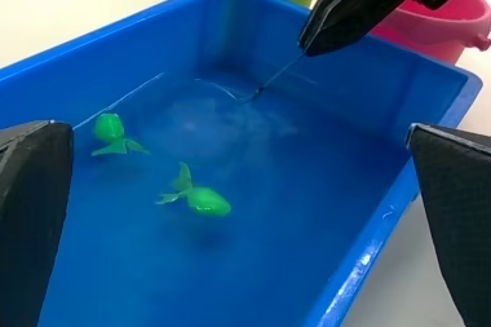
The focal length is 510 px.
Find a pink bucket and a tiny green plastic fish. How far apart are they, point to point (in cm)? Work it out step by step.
Pink bucket: pixel (439, 35), depth: about 33.6 cm
Tiny green plastic fish: pixel (109, 129), depth: about 29.5 cm
Offset across the image: about 22.4 cm
Depth offset = 33.6 - 29.5 = 4.1 cm
Straight-line distance = sqrt(offset across the image^2 + depth offset^2) = sqrt(22.4^2 + 4.1^2) = 22.8 cm
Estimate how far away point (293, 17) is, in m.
0.34
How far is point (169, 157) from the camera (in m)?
0.30
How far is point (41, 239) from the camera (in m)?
0.08
